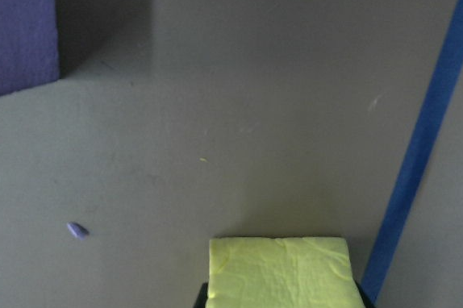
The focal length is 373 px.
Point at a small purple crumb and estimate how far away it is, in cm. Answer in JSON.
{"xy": [77, 228], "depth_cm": 16.4}
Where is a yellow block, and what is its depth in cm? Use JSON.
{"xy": [285, 292], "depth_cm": 13.2}
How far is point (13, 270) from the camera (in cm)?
17.1
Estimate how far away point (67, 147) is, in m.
0.152
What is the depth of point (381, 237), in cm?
16.7
